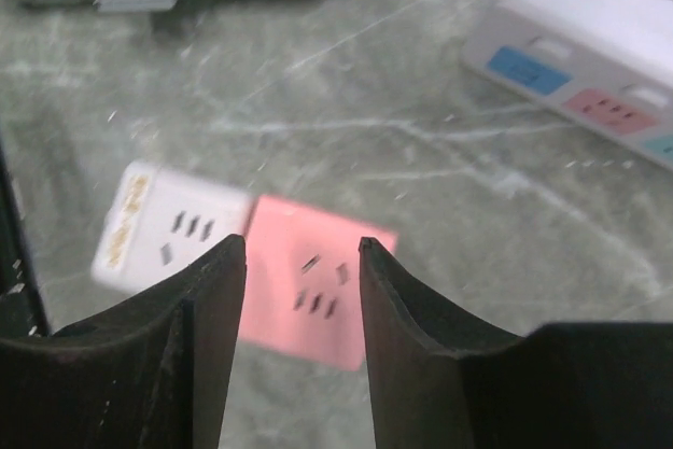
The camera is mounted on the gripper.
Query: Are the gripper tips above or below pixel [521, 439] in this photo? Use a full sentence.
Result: The gripper tips appear above pixel [521, 439] in the photo.
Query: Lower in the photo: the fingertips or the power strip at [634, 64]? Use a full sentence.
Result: In the photo, the fingertips appear lower than the power strip at [634, 64].
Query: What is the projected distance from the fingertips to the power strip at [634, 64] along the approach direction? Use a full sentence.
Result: For the fingertips to be even with the power strip at [634, 64], the arm must advance 6.6 cm.
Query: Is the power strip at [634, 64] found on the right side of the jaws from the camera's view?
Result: Yes.
